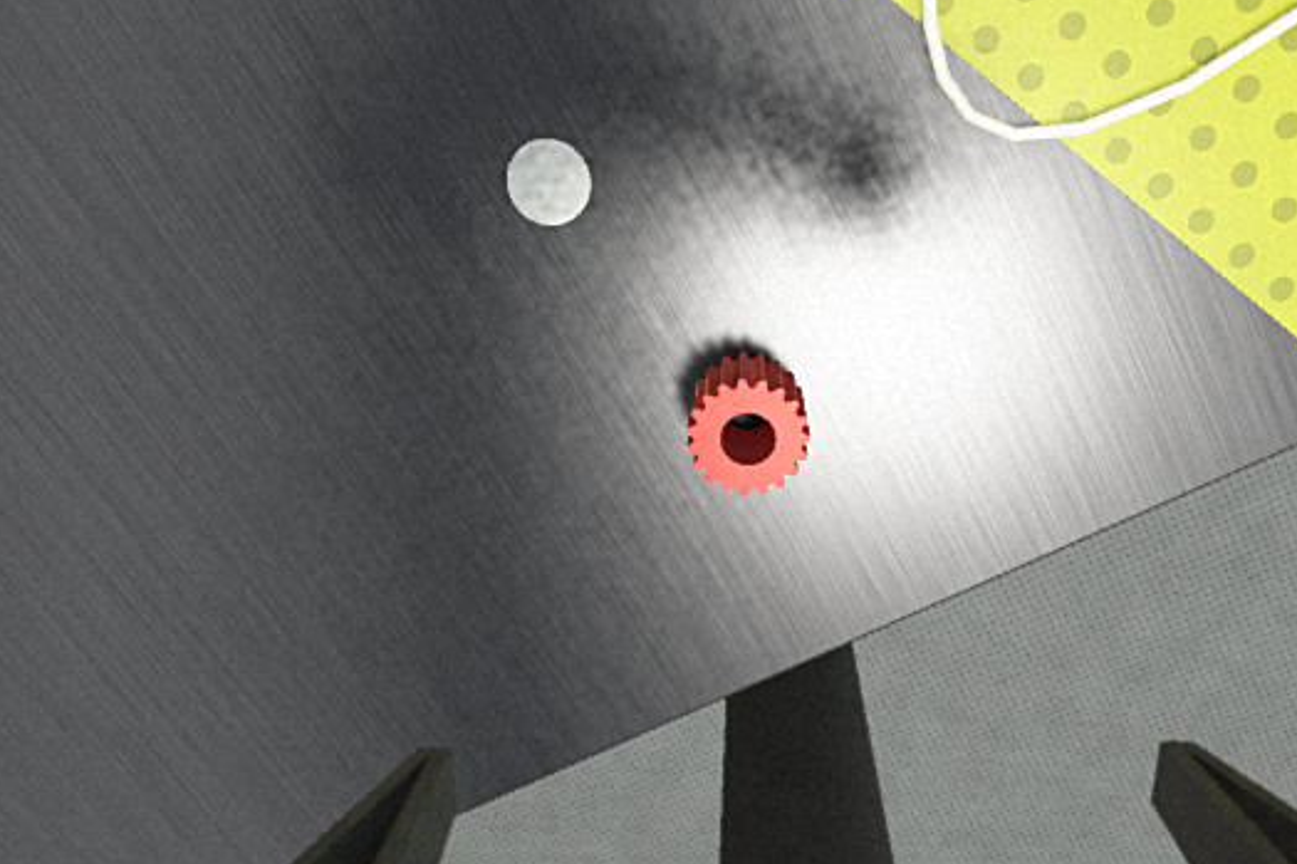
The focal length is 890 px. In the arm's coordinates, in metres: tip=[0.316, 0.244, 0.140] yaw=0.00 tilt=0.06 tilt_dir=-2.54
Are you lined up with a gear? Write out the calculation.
Gear: pixel (741, 446)
Spot straight below the gripper: (775, 405)
Error right in the image ≈ -0.007 m
Error up in the image ≈ -0.015 m
Image right, in the arm's axes = (cos(yaw), sin(yaw)) = (cos(0.00), sin(0.00)) = (1.000, 0.000)
Image up, in the arm's axes = (-sin(yaw), cos(yaw)) = (0.000, 1.000)
Move = error right × image right + error up × image up = -0.007 × (1.000, 0.000) + (-0.015) × (0.000, 1.000) = (-0.007, -0.015) m
New position = tip + move = (0.316, 0.244) + (-0.007, -0.015) = (0.309, 0.229) m
Length of the move = √((-0.007)² + (-0.015)²) = 0.017 m
Lined up (within 0.02 m)? 0.017 < 0.02, so yes
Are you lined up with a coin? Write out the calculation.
Coin: pixel (548, 181)
Spot straight below the gripper: (775, 405)
Error right in the image ≈ -0.053 m
Error up in the image ≈ 0.047 m
Image right, in the arm's axes = (cos(yaw), sin(yaw)) = (cos(0.00), sin(0.00)) = (1.000, 0.000)
Image up, in the arm's axes = (-sin(yaw), cos(yaw)) = (0.000, 1.000)
Move = error right × image right + error up × image up = -0.053 × (1.000, 0.000) + 0.047 × (0.000, 1.000) = (-0.053, 0.047) m
New position = tip + move = (0.316, 0.244) + (-0.053, 0.047) = (0.263, 0.291) m
Length of the move = √((-0.053)² + 0.047²) = 0.071 m
Lined up (within 0.02 m)? 0.071 ≥ 0.02, so no
